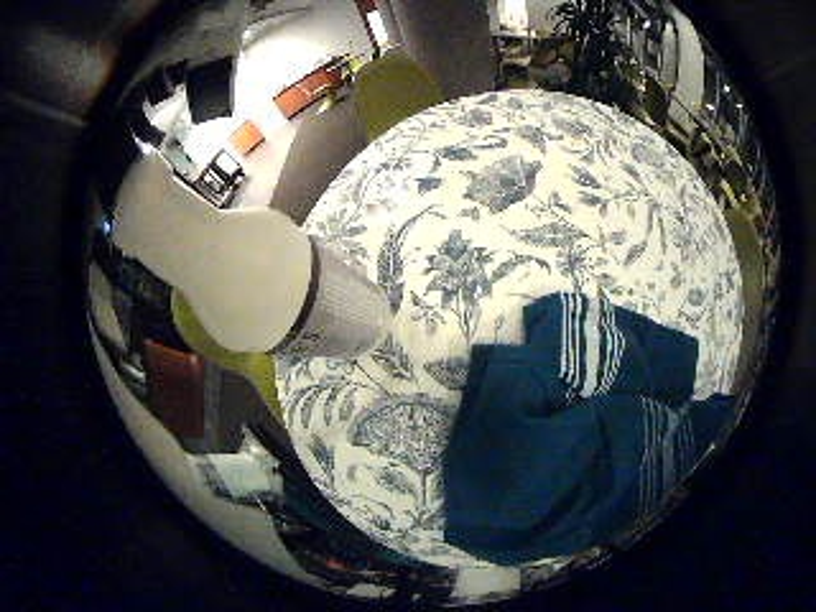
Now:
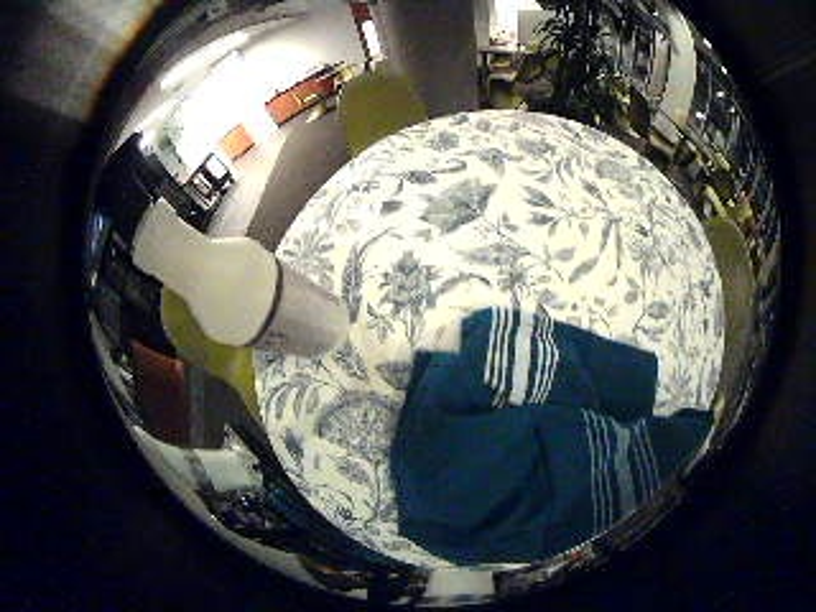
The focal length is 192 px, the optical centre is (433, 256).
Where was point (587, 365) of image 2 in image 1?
[646, 353]
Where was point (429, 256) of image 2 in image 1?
[479, 237]
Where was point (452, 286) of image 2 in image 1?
[509, 271]
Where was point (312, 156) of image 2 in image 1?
[325, 147]
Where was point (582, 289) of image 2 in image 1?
[635, 273]
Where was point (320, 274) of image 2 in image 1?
[351, 260]
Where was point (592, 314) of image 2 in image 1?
[645, 300]
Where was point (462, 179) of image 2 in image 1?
[505, 156]
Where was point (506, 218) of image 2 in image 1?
[557, 196]
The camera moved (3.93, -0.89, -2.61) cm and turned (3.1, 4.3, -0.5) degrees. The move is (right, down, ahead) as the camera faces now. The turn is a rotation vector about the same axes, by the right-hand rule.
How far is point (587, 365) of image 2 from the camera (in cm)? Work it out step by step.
Match in image 1: (646, 353)
Lens distortion: too large to triangulate
Depth ≈ 13.5 cm
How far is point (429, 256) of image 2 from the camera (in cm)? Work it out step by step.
Match in image 1: (479, 237)
Lens distortion: small
With the camera's turn undone = (479, 237) rotated by (-3.1, -4.3, 0.5) degrees = (464, 248)
Disparity in x = 464 - 429 = 35 px
Pixels from centre = 464 - 433 = 31 px
Depth = (focal length × move right - pixels from centre × move ahead) / disparity = (192 × 3.93 - 31 × (-2.61)) / 35 = (754.56 - (-80.91)) / 35 = 835.47 / 35 = 23.9 cm
